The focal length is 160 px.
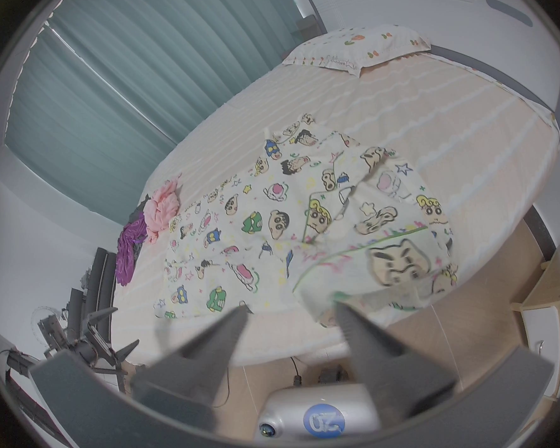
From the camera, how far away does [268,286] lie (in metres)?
0.220

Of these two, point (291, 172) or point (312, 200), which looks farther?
point (291, 172)

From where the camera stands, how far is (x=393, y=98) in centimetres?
26.3

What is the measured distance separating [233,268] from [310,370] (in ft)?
1.816

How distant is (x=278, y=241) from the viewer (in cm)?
25.0

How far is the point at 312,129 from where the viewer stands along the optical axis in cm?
32.8

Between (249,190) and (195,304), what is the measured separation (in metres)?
0.254

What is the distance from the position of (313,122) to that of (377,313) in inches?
15.19

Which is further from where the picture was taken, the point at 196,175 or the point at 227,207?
the point at 196,175

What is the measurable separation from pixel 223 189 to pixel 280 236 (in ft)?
0.754

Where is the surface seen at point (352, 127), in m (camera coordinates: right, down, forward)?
(0.147, -0.199, 0.288)

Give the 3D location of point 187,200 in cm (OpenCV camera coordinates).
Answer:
(-31.7, -7.8, 51.5)

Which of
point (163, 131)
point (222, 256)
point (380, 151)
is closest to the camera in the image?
point (380, 151)

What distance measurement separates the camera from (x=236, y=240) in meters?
0.303

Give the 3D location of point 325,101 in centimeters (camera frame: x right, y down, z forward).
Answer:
(12.2, -33.4, 37.3)

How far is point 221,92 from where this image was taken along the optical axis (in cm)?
117.4

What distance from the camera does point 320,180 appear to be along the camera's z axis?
0.879 ft

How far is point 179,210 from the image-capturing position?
52.2cm

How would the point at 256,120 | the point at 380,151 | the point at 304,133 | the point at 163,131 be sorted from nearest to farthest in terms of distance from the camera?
the point at 380,151, the point at 304,133, the point at 256,120, the point at 163,131

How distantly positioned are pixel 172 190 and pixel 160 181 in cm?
47.8

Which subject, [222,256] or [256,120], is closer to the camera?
[222,256]

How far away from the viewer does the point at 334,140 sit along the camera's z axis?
267 millimetres

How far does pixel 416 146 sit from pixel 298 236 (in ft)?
0.811
